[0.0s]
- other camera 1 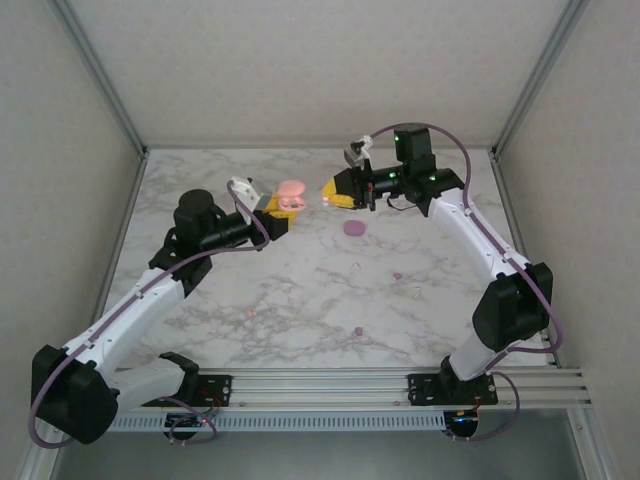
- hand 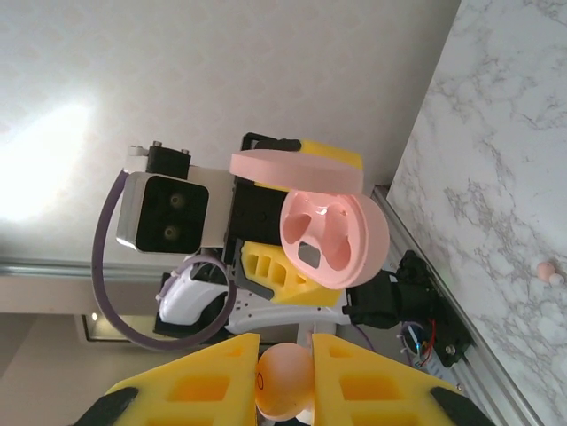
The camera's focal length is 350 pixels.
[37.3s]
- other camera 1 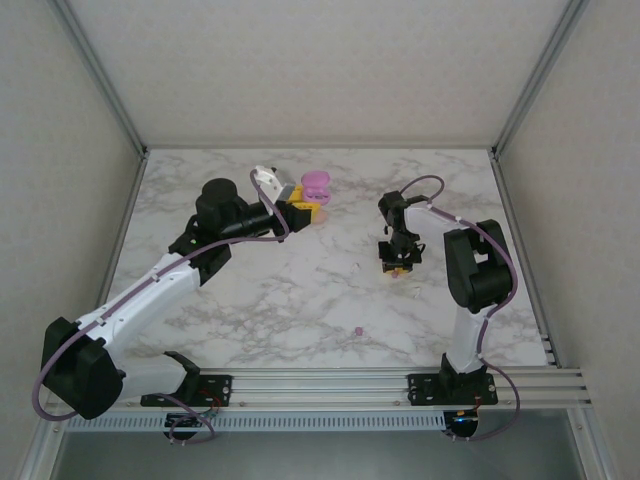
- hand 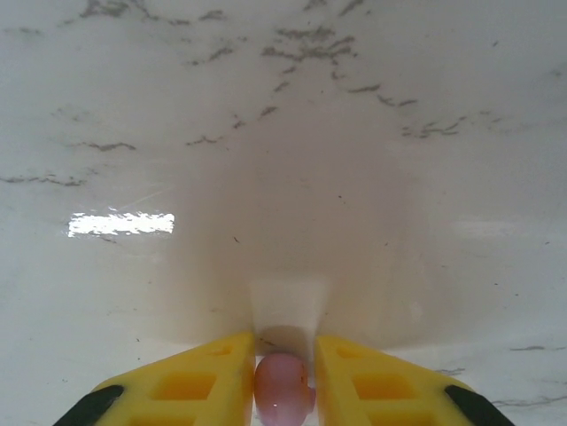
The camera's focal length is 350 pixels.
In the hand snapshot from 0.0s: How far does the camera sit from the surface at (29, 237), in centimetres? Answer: 75.8
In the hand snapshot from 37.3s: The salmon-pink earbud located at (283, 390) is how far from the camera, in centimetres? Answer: 8.8
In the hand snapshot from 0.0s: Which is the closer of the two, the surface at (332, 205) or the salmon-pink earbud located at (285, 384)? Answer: salmon-pink earbud located at (285, 384)
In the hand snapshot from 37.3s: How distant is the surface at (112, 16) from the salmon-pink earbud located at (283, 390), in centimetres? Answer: 8.7
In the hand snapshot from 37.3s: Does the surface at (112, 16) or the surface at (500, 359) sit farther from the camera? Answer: surface at (500, 359)
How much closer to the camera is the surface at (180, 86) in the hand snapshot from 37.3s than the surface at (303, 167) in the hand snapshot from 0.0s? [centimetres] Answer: 4.7
